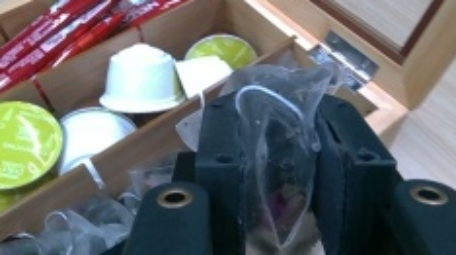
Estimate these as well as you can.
Prompt: Toward which side of the frame must the cup be moved to get to the hinge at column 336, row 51? Say left or right.
Response: Right.

Prompt: For moving the hinge to the lid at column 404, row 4, state the direction in the image: up or down.
Response: Up.

Prompt: Is the cup down or up from the lid as it appears in the image?
Response: Down.

Prompt: Measured against the cup, does the lid sit left or right in the frame?
Response: Right.

Prompt: Looking at the gripper camera image, is the cup wider than 8.8 centimetres?
Response: No.

